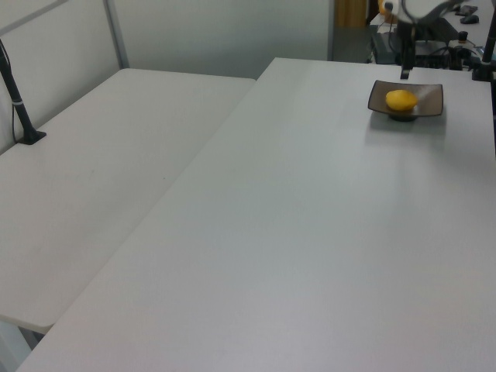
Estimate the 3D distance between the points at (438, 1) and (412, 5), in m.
0.059
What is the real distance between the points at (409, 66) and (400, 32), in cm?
9.6
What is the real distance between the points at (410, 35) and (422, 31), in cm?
3.4
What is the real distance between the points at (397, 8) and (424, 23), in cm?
15.7
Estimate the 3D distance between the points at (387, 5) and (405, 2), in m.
0.179
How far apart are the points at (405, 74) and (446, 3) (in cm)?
30.3
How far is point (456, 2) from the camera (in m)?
1.023
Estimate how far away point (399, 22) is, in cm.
126.5
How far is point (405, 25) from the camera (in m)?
1.251
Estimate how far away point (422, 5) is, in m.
1.070
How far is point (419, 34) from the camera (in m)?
1.261
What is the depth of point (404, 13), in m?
1.223
